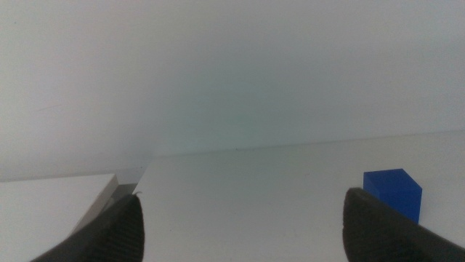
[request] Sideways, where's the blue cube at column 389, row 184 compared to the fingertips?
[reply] right: 18.2 cm
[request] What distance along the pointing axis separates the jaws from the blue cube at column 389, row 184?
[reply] 23.8 cm
